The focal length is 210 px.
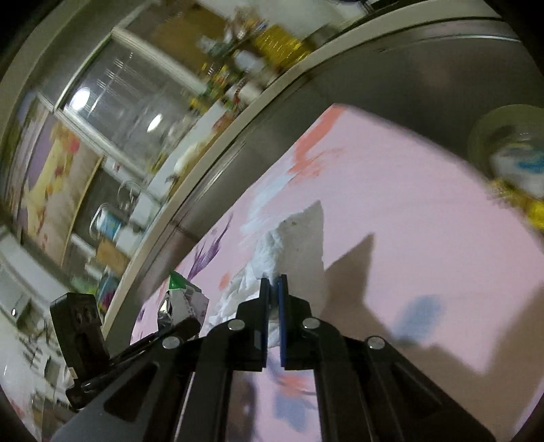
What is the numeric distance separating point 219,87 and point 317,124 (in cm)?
100.0

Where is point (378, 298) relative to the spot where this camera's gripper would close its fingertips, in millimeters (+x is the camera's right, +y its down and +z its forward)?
(79, 14, 9)

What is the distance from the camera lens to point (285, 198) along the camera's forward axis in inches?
12.66

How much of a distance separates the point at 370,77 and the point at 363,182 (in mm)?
471

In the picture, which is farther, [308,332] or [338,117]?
[338,117]

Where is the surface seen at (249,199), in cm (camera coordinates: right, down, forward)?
(-5.1, -6.8, 43.7)

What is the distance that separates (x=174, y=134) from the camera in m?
1.038

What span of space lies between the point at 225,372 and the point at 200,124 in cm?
126.5

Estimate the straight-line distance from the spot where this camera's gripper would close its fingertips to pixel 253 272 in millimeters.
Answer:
23

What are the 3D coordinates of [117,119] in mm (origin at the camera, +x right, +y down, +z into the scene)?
(-1103, -791, 1001)

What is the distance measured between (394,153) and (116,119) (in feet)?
5.400

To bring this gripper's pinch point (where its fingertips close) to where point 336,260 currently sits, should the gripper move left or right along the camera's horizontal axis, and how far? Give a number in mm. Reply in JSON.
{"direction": "right", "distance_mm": 58}

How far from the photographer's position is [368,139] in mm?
235

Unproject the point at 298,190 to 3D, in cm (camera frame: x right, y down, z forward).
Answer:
(3.7, -6.2, 30.7)

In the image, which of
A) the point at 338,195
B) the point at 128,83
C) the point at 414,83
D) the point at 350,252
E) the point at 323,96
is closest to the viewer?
the point at 350,252

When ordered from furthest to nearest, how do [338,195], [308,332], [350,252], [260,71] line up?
[260,71] → [338,195] → [350,252] → [308,332]

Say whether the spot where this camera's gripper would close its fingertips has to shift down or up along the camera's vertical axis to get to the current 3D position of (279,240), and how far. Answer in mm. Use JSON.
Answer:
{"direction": "up", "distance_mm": 31}

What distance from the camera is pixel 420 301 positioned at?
0.111 m

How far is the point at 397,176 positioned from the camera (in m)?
0.173

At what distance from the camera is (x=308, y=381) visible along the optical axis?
13.7 centimetres

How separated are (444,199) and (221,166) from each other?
27.29 inches

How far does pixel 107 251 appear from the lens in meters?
1.110

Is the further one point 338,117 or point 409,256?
point 338,117

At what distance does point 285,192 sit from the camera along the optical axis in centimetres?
33.1

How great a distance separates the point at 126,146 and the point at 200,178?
928mm

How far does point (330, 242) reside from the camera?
0.677 feet

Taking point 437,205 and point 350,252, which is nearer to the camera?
point 437,205
